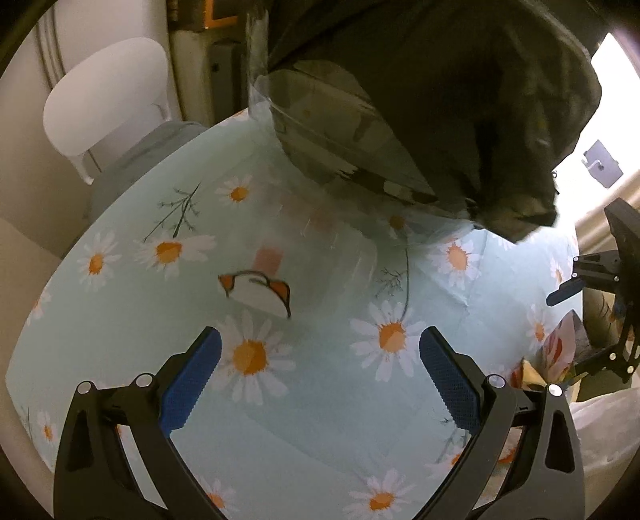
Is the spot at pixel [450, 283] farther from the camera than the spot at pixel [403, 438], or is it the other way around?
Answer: the spot at pixel [450, 283]
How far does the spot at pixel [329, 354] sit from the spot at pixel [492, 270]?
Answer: 190 millimetres
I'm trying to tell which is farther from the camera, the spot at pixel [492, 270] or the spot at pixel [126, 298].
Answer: the spot at pixel [492, 270]
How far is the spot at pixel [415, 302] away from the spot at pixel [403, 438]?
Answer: 106 millimetres
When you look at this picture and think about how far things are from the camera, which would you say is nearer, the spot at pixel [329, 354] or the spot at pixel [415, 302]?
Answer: the spot at pixel [329, 354]
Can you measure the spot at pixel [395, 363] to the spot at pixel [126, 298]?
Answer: 203 millimetres
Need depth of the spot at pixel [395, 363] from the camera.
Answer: 158 millimetres
